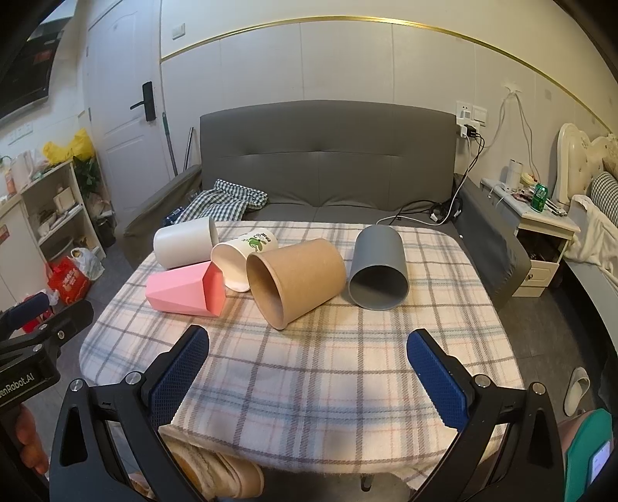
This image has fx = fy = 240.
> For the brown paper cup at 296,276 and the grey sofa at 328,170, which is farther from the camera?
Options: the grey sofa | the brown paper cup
the grey sofa
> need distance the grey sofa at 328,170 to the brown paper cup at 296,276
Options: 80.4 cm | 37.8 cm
80.4 cm
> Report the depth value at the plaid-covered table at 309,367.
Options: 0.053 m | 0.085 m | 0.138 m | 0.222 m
0.222 m
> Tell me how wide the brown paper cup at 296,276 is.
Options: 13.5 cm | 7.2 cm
7.2 cm
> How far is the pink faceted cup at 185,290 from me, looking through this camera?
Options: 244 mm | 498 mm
244 mm
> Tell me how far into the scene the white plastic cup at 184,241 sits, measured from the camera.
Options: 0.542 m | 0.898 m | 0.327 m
0.327 m
